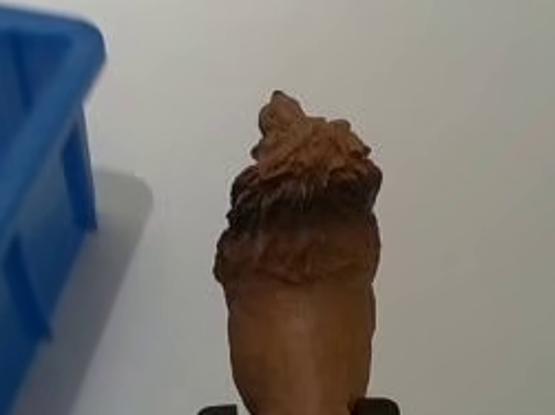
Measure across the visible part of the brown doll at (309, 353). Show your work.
Actual span ≈ 2.7 cm
Endpoints: (230, 348), (369, 357)
Span in pixels = √((369 - 230)² + (357 - 348)²) = 139 px
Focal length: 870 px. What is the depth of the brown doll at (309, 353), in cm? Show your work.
Depth = focal length × actual span / span in pixels = 870 × 2.7 / 139 = 16.9 cm
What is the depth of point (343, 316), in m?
0.164
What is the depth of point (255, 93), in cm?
36.2
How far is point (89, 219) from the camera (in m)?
0.297
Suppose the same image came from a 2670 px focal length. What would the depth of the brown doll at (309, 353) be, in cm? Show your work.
Depth = focal length × actual span / span in pixels = 2670 × 2.7 / 139 = 51.9 cm
